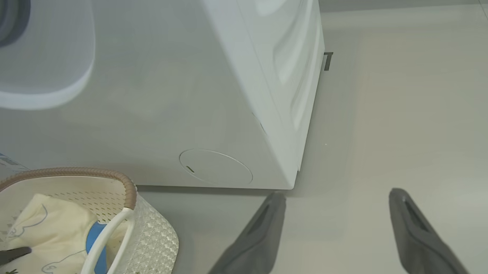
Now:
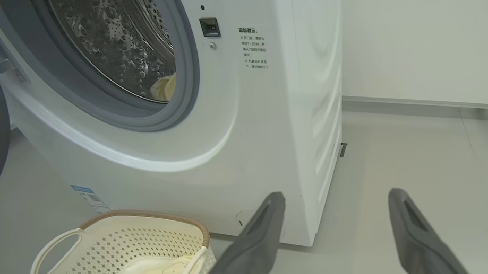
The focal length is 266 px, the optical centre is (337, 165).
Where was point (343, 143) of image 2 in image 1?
[327, 53]
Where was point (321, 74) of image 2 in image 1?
out of view
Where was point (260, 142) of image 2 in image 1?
[145, 23]
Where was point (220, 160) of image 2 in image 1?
[106, 75]
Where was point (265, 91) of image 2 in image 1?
out of view
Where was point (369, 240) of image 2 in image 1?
[370, 171]
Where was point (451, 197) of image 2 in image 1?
[475, 104]
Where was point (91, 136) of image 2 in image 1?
out of view
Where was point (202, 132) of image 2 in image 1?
[62, 29]
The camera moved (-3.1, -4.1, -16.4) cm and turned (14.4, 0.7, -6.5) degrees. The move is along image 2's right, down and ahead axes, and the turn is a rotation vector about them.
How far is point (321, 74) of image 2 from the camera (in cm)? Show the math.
In image 1: out of view, so can't triangulate
Depth by eye ≈ 47.9 cm
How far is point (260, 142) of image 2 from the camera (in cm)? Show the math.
In image 1: (145, 23)
Lens distortion: too large to triangulate
Depth by eye ≈ 38.9 cm
